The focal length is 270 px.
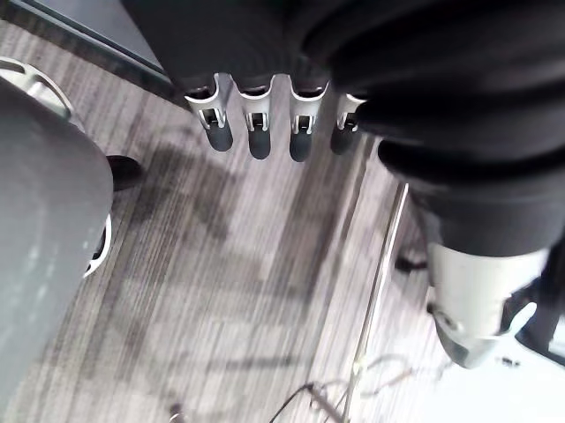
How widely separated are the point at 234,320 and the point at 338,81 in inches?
25.90

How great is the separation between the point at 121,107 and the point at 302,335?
2.297 ft

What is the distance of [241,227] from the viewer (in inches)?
25.05

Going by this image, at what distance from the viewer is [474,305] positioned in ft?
0.473

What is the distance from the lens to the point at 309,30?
81mm

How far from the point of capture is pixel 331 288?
31.87 inches

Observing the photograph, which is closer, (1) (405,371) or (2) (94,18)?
(2) (94,18)

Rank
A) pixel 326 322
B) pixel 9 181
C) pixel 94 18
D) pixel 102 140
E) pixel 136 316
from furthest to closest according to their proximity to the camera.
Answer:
pixel 326 322 → pixel 136 316 → pixel 102 140 → pixel 94 18 → pixel 9 181

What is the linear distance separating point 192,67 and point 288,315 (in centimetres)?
71.6

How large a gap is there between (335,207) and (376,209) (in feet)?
0.557

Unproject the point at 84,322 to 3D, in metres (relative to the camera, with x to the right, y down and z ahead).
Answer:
(-0.390, 0.193, 0.500)

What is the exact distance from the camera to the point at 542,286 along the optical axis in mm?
252

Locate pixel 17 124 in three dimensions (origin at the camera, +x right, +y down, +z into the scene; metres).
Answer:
(-0.149, -0.052, 0.142)

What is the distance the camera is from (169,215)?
1.811 ft

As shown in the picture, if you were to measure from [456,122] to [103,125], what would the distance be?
1.867ft

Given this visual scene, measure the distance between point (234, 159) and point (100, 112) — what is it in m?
0.254

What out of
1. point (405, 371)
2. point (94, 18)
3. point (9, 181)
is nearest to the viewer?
point (9, 181)

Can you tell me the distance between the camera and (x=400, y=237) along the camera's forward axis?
0.935m

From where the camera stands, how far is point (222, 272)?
0.627m

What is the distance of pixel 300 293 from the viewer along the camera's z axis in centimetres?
75.3

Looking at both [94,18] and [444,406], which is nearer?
[94,18]

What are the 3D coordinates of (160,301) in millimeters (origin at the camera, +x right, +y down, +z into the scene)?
(-279, 173, 565)

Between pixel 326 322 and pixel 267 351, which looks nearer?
pixel 267 351
